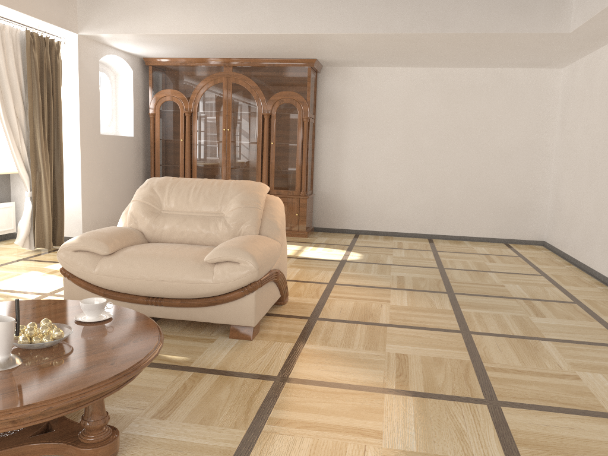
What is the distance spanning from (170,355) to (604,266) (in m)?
4.21

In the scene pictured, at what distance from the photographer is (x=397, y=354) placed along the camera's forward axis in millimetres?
2993

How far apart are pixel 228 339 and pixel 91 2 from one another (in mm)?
4383

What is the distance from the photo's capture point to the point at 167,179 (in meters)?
3.89

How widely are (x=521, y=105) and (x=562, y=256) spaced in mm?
2050

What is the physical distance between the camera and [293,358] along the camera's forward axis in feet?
9.44

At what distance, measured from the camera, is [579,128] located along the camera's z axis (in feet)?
19.5

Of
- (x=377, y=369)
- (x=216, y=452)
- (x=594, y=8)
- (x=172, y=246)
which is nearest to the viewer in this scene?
(x=216, y=452)

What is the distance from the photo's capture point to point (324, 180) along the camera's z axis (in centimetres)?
746

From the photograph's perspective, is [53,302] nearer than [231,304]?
Yes

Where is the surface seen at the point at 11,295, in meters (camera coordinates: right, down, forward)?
(-2.15, 0.50, 3.87)

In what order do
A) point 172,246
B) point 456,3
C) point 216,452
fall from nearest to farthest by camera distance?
1. point 216,452
2. point 172,246
3. point 456,3

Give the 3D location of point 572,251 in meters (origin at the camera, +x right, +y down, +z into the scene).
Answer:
(3.03, 0.26, 5.94)

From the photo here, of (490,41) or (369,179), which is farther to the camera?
(369,179)

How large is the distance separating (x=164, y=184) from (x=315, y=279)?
161cm

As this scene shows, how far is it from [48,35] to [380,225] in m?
4.63

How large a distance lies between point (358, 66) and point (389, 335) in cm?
481

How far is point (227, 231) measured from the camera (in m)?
3.57

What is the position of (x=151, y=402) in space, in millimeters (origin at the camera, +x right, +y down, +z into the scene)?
(-672, 769, 2323)

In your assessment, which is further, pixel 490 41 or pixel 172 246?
pixel 490 41

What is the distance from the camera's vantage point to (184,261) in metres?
3.15

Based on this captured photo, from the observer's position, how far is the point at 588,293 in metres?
4.54

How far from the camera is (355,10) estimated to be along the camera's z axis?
518 cm
